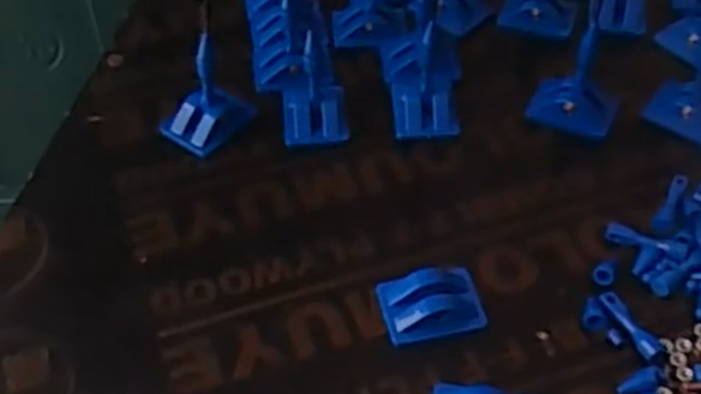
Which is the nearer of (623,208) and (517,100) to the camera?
(623,208)

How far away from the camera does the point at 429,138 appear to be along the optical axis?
49.0 cm

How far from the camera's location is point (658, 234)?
437 millimetres

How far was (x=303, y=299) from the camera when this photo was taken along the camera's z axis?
1.375ft

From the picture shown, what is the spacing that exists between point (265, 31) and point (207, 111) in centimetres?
8.4

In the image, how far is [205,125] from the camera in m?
0.486

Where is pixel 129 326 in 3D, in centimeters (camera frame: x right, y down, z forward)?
(-10.0, 5.8, 40.9)

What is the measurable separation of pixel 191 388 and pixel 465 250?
145 mm

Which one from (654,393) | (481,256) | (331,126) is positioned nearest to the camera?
(654,393)

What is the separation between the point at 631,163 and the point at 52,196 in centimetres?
30.2

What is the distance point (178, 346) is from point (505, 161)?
0.197m

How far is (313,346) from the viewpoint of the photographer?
0.403 meters

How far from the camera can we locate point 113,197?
46.1 cm

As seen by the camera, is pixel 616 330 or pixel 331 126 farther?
pixel 331 126

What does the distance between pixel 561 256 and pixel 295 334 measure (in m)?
0.133

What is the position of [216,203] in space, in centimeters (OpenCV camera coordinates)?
(-6.8, 0.3, 46.1)

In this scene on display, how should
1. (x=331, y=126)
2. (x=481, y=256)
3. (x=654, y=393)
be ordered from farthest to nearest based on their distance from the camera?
(x=331, y=126), (x=481, y=256), (x=654, y=393)

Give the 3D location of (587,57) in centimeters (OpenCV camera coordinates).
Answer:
(12.4, -7.3, 47.9)

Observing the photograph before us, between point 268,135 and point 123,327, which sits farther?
point 268,135

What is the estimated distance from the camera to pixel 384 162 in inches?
18.80

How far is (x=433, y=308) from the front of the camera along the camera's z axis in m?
0.407

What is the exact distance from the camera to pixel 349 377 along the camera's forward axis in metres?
0.392

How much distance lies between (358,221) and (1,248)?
0.569ft
